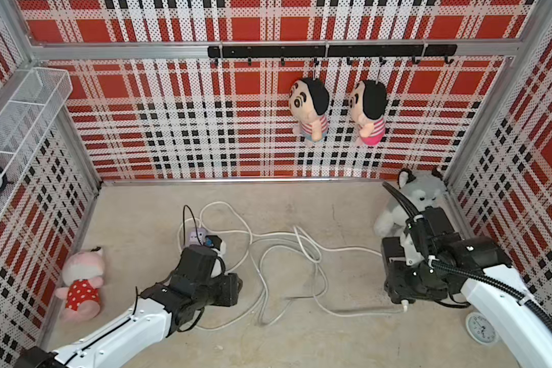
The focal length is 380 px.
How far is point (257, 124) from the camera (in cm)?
113.1
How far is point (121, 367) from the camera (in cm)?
52.2
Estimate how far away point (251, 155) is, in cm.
123.7
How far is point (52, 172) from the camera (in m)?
1.046
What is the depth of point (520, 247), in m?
0.960
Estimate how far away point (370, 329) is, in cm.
90.9
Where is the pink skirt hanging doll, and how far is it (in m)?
(368, 103), 0.942 m
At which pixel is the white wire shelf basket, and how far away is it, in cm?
(38, 104), 80.4 cm
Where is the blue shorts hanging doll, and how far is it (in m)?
(309, 100), 0.926 m
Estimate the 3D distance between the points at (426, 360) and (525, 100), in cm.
68.9
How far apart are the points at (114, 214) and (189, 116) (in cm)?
39.8
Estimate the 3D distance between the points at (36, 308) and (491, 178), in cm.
128.6
